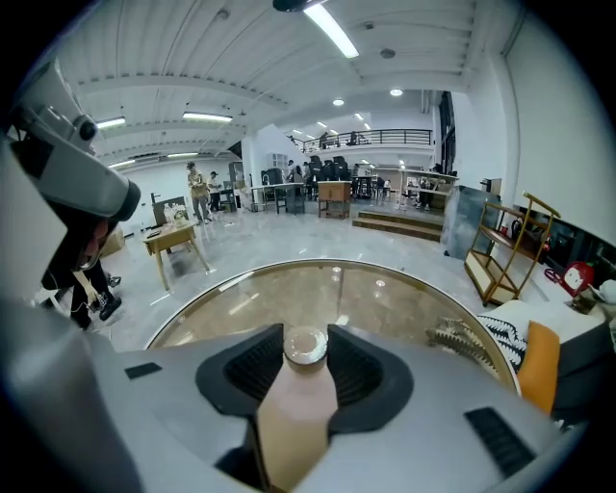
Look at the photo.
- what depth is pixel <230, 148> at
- 448.8 centimetres
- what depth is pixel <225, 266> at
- 128.5 centimetres
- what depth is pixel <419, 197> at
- 287.8 centimetres
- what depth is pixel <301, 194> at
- 360.1 centimetres
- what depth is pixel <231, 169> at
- 465.0 centimetres
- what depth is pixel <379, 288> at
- 33.6 centimetres
